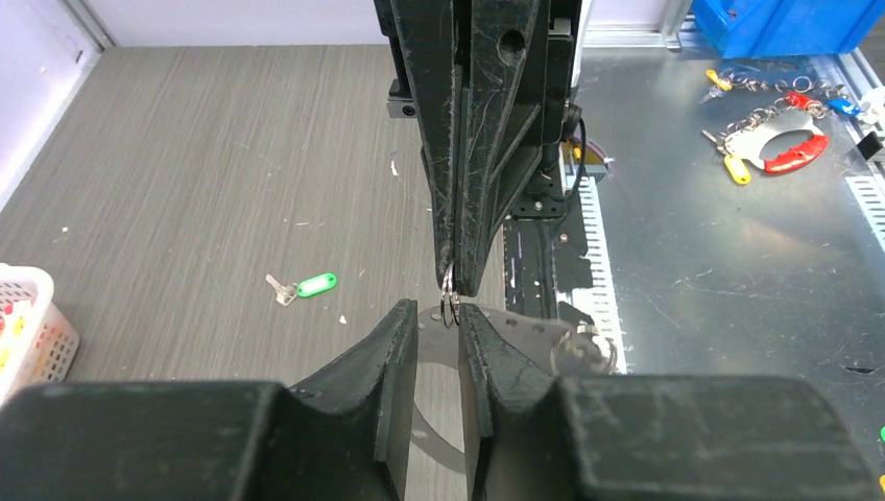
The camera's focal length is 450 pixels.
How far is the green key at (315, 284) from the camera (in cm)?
53.8
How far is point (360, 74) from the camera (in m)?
0.753
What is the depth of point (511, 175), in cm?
18.4
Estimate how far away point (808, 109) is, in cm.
66.6
